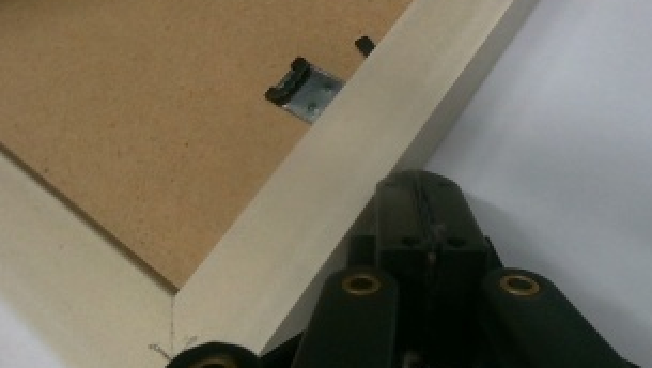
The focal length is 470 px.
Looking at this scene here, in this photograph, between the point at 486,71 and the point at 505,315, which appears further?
the point at 486,71

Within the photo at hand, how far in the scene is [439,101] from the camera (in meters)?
0.112

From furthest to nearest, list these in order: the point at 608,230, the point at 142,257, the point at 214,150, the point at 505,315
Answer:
the point at 214,150 > the point at 142,257 > the point at 608,230 > the point at 505,315

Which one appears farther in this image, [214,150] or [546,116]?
[214,150]

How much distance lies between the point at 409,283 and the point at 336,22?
11.7 centimetres

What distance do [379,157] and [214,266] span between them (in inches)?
1.90

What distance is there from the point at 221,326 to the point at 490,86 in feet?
0.291

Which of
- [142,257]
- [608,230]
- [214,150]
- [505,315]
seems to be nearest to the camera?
[505,315]

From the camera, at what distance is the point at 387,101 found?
0.399 feet

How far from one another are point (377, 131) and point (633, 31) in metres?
0.082

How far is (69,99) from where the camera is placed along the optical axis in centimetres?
19.2

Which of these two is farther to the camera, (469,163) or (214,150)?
(214,150)

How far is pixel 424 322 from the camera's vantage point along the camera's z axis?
0.077 m

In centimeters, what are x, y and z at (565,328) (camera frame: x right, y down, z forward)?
(3.2, 1.9, 5.8)

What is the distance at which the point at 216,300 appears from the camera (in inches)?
4.24

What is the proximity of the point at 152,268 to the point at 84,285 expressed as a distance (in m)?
0.018

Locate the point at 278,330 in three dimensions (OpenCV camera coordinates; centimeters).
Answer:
(-0.9, 3.0, 9.6)

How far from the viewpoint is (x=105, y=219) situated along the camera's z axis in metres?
0.159

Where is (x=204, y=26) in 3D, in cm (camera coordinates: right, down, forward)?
(-4.7, -6.1, 18.7)

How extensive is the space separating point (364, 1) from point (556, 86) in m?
0.074

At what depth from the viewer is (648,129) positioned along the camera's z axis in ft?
0.365

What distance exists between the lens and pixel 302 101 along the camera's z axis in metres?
0.155

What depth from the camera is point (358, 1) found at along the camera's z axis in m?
0.166
